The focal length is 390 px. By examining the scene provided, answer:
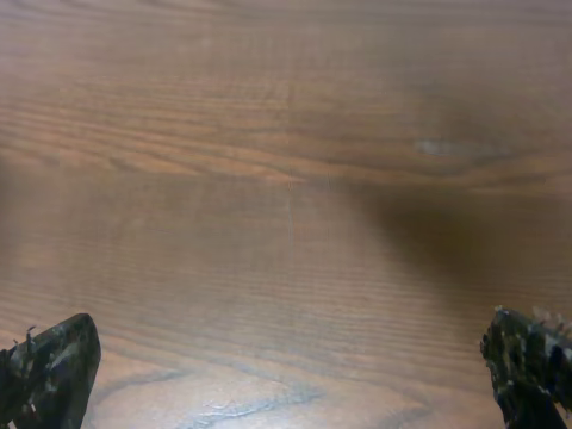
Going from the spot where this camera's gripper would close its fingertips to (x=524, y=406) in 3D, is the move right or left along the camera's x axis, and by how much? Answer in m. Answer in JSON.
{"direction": "right", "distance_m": 0.052}

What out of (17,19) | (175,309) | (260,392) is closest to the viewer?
(260,392)

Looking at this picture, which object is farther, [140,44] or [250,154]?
[140,44]

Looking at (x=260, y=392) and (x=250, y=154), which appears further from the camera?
(x=250, y=154)

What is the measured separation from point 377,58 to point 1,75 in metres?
0.442

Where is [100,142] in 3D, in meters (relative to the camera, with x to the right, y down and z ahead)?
(-0.198, -0.077, 0.410)

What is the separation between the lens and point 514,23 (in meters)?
0.392

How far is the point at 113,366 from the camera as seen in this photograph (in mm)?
332

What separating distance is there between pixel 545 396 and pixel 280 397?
0.262 metres

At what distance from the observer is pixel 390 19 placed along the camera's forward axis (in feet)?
1.355

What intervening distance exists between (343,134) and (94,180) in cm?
25.7

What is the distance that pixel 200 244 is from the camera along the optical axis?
0.357 metres

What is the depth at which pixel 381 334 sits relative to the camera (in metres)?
0.313

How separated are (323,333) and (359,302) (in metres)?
0.039

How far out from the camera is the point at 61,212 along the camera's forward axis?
389 mm

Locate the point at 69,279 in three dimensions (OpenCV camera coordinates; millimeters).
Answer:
(-205, 61, 364)

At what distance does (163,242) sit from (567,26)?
17.73 inches

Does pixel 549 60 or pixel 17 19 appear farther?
pixel 17 19

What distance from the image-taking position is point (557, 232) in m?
0.320

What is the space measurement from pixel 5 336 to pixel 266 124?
1.039ft

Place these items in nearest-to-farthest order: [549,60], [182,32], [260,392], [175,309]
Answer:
[260,392], [175,309], [549,60], [182,32]

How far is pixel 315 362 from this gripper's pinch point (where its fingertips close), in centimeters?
23.5

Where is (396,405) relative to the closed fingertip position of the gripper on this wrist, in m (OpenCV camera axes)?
(0.085, 0.112, 0.200)

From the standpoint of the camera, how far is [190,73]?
42.5cm

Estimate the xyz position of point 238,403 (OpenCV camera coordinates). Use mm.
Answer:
(-38, 152, 310)

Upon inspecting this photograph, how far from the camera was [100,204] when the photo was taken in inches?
15.18

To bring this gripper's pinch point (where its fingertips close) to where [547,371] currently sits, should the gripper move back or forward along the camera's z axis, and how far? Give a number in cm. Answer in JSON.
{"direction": "back", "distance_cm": 2.1}
